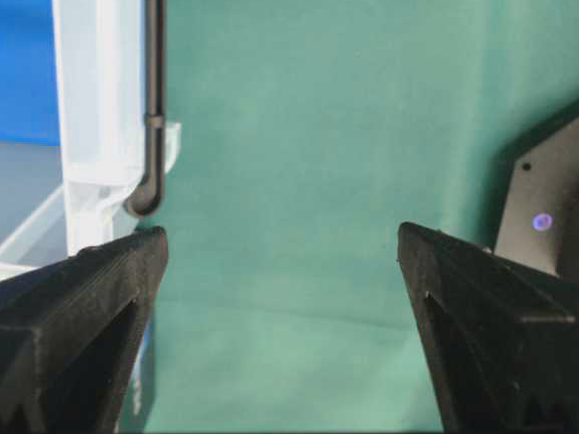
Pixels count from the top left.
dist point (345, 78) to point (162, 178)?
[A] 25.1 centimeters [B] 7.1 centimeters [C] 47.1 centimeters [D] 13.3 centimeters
D
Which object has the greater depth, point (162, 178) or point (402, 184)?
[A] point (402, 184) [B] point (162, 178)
A
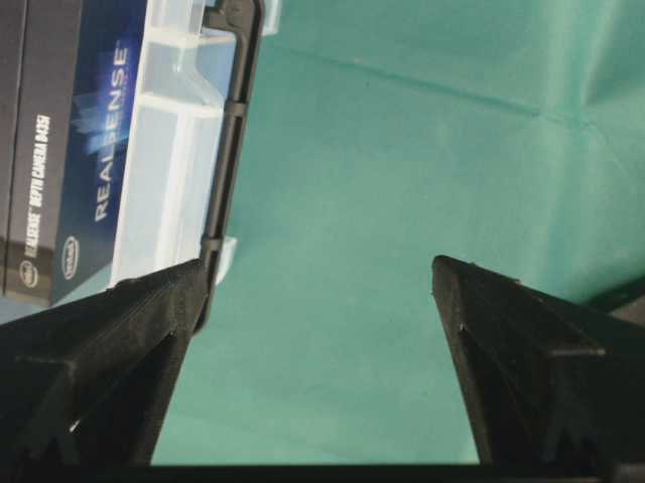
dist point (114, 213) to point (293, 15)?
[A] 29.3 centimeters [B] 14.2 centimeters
B
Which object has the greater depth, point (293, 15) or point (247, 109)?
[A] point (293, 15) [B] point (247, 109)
A
